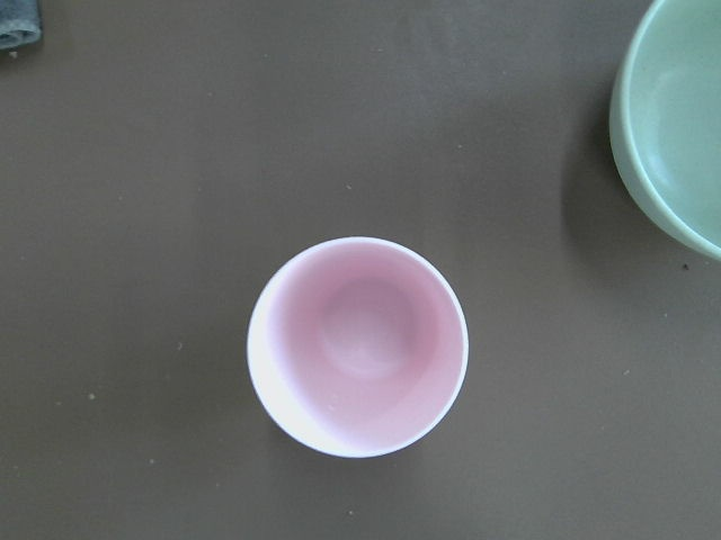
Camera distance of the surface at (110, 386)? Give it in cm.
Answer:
27.2 cm
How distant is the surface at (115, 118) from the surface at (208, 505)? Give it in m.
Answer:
0.207 m
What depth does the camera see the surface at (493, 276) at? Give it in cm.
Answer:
25.9 cm
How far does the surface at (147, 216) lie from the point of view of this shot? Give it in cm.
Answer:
27.1 cm
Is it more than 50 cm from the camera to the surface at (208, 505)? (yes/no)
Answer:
no
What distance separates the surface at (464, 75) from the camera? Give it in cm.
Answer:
26.0 cm
